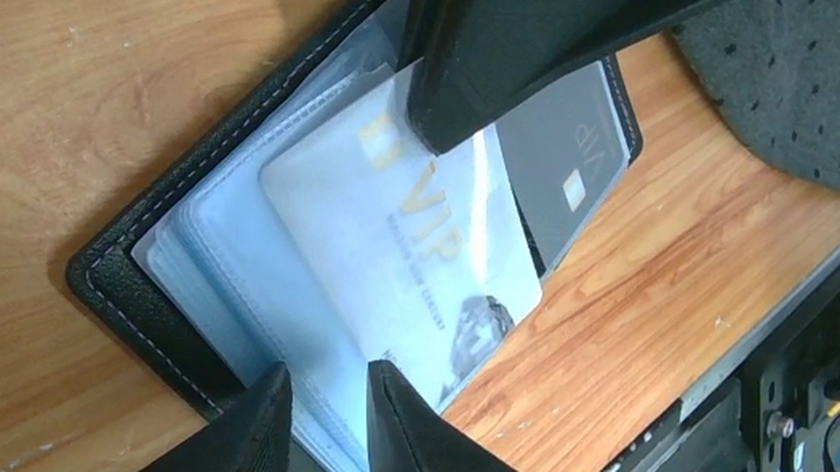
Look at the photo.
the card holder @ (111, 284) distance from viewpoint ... 13 centimetres.
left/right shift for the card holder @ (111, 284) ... 4 centimetres left.
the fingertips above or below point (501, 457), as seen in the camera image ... Above.
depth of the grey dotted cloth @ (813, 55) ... 28 centimetres.
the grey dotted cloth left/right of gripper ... Right.
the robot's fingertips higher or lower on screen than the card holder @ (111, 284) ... Lower.
